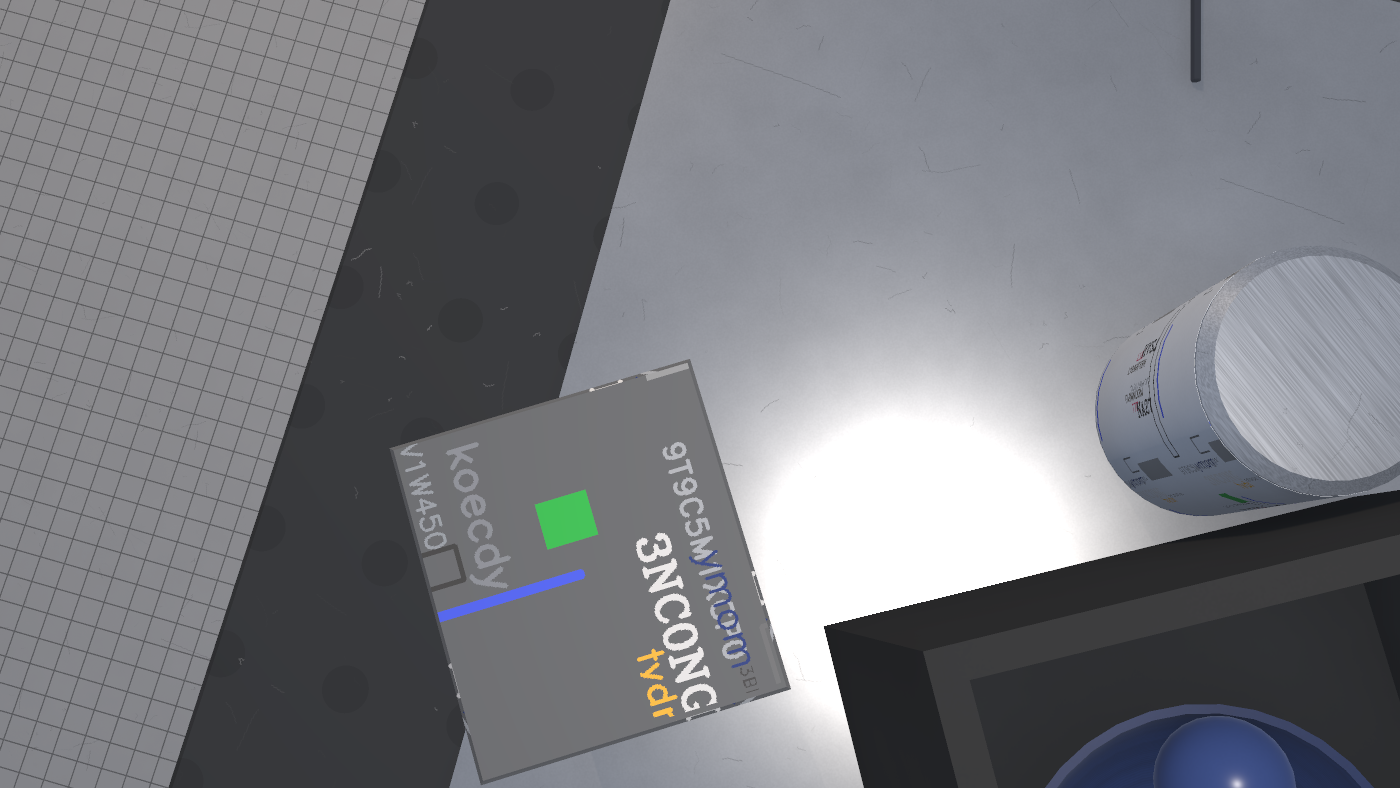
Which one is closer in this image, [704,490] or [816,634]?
[704,490]

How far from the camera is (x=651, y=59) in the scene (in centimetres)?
52.2

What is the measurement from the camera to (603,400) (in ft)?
0.93

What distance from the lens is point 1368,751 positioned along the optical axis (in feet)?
1.58

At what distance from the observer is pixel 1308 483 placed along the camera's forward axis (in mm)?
389

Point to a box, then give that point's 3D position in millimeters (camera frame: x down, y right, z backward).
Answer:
(587, 571), at (36, -23, -280)

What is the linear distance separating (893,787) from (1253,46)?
0.32 metres

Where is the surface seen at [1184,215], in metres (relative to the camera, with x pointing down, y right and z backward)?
(-0.067, 0.182, -0.512)

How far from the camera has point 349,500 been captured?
498 mm

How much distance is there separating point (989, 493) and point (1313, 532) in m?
0.16

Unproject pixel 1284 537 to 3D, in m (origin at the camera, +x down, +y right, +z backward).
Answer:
(0.038, 0.153, -0.357)

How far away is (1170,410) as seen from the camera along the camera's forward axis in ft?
1.38

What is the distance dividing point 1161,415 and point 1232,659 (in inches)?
4.47

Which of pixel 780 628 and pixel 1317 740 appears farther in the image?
pixel 780 628

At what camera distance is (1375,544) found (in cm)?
27.6

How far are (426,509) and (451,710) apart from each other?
22.6 cm

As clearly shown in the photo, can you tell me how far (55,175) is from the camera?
1261 mm
